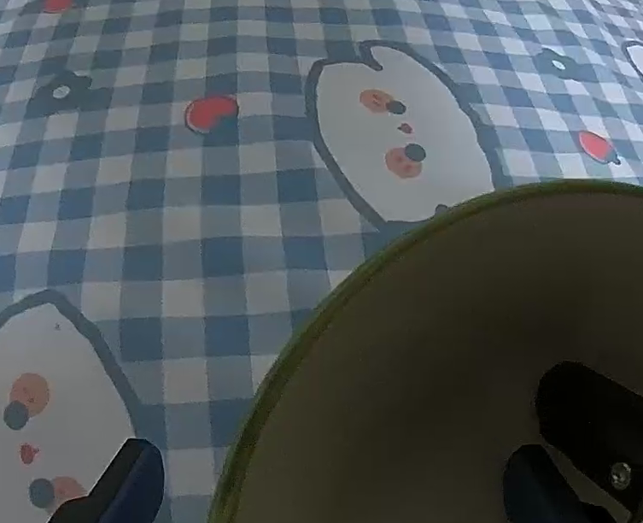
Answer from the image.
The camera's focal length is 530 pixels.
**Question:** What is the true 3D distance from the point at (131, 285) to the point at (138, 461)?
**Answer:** 9.3 centimetres

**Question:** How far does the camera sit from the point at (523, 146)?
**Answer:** 22.9 centimetres

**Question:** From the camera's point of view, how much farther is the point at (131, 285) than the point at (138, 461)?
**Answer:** 8.2 centimetres

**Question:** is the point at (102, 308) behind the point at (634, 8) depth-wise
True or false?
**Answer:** false

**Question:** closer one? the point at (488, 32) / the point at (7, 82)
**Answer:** the point at (7, 82)

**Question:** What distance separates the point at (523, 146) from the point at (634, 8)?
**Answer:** 23.9 centimetres

